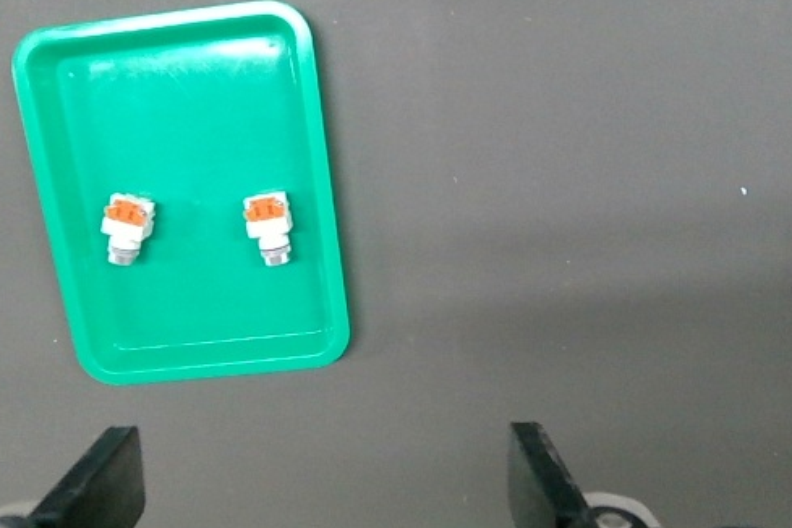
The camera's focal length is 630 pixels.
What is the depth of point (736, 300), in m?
0.591
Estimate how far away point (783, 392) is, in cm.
61.0
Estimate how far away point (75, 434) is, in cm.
65.1
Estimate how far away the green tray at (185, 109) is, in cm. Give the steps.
True size ≈ 33.1 cm
Opposite edges: (157, 15), (203, 377)
Size in the image = sqrt((203 - 157)^2 + (377 - 15)^2) = 365 px
Depth = focal length * true size / size in the image = 630 * 33.1 / 365 = 57.1 cm
